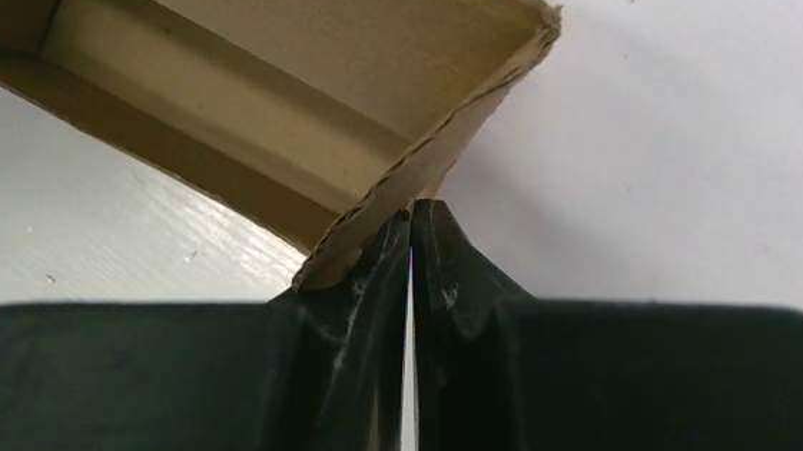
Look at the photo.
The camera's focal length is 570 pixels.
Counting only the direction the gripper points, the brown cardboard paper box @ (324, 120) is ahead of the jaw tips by 7.1 cm.
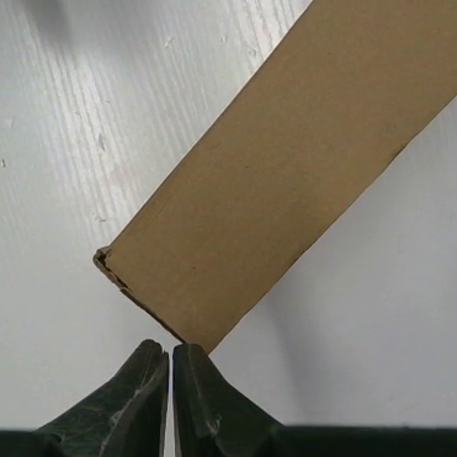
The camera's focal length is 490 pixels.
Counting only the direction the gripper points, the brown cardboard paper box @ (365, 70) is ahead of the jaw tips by 5.8 cm.
